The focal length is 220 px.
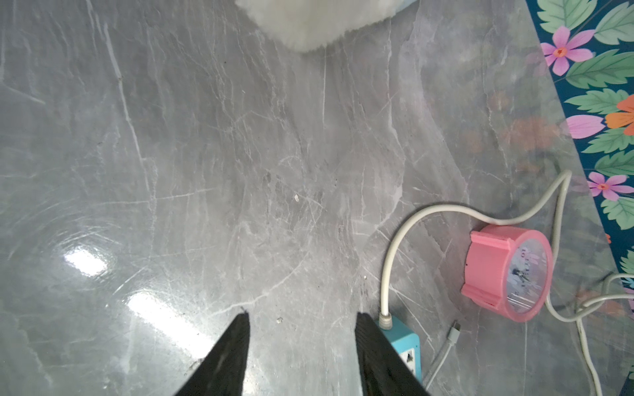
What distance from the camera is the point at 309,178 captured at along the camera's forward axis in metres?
0.20

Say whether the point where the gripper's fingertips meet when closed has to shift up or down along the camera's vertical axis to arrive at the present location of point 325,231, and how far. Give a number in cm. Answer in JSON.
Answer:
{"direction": "up", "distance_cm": 2.2}

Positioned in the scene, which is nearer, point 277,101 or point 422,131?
point 277,101

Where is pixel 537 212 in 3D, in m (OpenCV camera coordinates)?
(0.349, 0.018, 0.333)

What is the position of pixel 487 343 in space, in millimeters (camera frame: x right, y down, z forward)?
(251, 186, 304)

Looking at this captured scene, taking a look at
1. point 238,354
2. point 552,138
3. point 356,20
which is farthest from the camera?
point 552,138

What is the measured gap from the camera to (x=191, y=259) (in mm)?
169

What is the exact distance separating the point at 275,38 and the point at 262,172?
0.344ft

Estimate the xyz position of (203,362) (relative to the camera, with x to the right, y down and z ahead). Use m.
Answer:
(-0.031, 0.046, 0.067)

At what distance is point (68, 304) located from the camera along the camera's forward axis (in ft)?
0.47

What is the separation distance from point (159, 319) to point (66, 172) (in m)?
0.11

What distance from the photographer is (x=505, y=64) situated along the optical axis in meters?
0.29

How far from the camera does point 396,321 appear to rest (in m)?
0.23

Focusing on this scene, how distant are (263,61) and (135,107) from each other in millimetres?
99

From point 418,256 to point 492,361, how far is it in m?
0.21

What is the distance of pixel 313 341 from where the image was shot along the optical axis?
209 millimetres

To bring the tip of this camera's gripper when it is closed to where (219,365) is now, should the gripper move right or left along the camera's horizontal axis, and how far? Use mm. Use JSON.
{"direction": "left", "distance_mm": 26}

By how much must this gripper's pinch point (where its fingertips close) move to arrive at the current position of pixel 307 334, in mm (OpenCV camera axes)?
(1, 68, 111)

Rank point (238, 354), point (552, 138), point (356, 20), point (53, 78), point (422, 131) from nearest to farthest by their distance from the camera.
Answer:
1. point (238, 354)
2. point (53, 78)
3. point (356, 20)
4. point (422, 131)
5. point (552, 138)

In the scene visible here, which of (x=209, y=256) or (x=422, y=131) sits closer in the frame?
(x=209, y=256)

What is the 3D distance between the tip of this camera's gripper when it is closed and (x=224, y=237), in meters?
0.11

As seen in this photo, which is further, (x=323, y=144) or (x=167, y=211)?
(x=323, y=144)

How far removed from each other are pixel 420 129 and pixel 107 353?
12.86 inches

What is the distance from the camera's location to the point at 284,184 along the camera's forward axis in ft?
0.63

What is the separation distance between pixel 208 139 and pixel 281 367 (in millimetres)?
194

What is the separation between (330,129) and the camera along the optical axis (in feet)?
0.67

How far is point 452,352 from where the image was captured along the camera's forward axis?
0.916 feet
